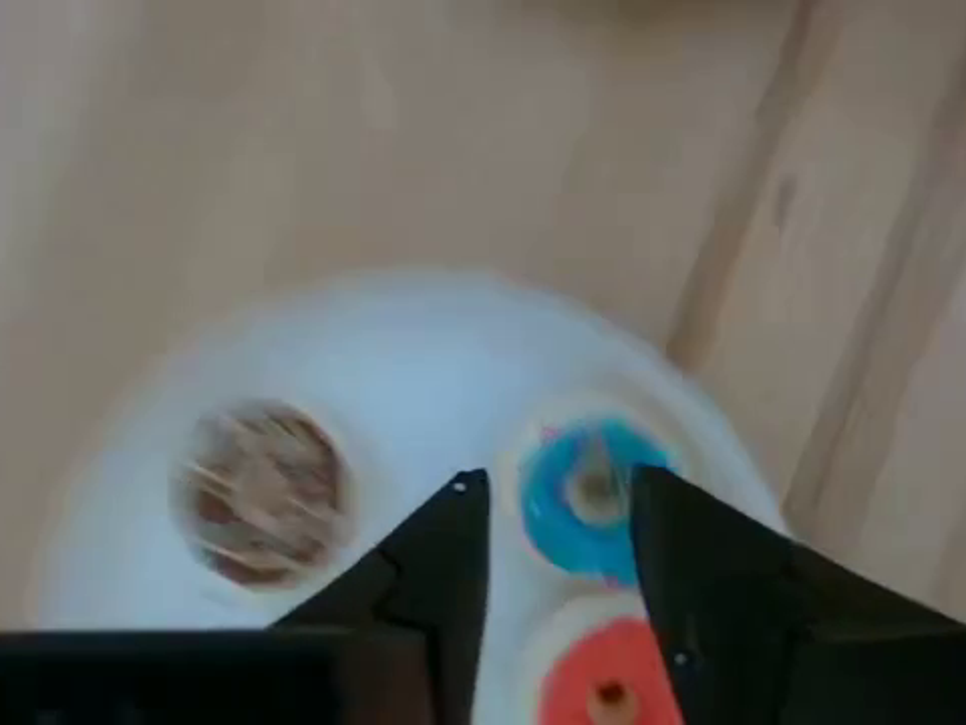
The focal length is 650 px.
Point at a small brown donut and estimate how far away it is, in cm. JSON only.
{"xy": [264, 490], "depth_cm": 16.8}
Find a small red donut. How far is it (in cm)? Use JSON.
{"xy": [606, 689], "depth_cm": 15.9}
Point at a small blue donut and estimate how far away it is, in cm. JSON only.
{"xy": [582, 490], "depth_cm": 16.5}
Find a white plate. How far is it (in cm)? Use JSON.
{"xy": [389, 383], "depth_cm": 17.3}
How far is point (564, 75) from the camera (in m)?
0.185
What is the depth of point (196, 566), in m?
0.169
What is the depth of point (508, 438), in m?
0.171
